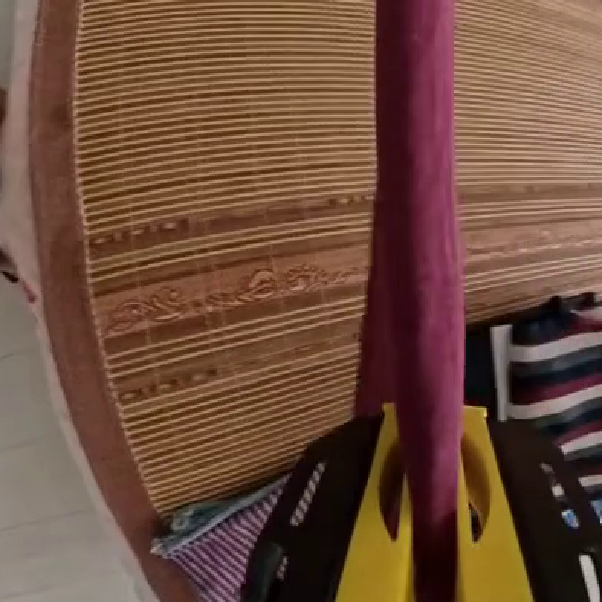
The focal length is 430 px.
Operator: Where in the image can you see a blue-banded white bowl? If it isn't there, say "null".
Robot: null
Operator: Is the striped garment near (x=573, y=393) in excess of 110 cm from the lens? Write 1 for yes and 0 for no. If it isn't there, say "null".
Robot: 0
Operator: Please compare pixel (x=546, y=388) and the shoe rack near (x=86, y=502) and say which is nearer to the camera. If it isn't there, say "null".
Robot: null
